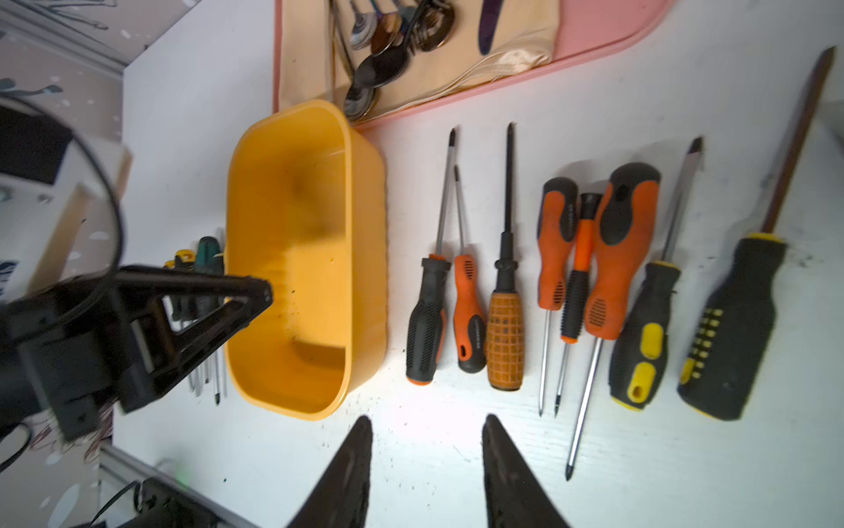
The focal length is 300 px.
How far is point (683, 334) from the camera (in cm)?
18.3
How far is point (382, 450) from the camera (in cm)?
27.9
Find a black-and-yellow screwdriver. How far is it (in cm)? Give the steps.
Location: (640, 353)
Opposite edges: (627, 407), (694, 139)
Size in the image = √((694 − 627)² + (407 − 139)²) = 276 px
Actual size ≈ 15.6 cm
Depth = focal length × actual size / size in the image = 300 × 15.6 / 276 = 17.0 cm
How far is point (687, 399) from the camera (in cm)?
16.4
